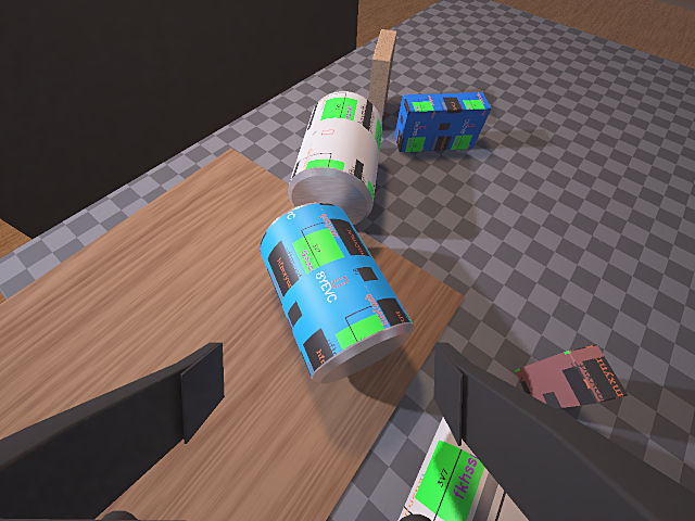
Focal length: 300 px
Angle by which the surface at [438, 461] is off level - 71 degrees
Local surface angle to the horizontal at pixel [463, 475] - 45 degrees
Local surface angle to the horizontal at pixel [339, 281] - 1 degree
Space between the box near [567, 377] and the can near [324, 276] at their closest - 9 cm
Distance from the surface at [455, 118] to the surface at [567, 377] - 26 cm
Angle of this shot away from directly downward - 30 degrees
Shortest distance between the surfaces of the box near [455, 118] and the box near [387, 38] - 2 cm
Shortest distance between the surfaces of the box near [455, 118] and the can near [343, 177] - 3 cm
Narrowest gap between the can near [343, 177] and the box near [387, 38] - 5 cm
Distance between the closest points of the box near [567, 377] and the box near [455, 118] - 25 cm
